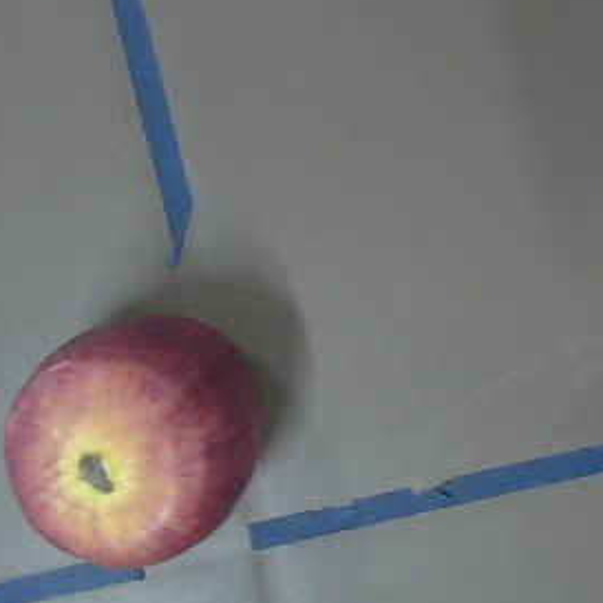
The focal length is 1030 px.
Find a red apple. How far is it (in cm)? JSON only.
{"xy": [138, 427], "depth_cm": 29.1}
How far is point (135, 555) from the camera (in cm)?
29.7
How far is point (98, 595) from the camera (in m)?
0.36
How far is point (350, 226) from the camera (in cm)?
34.6
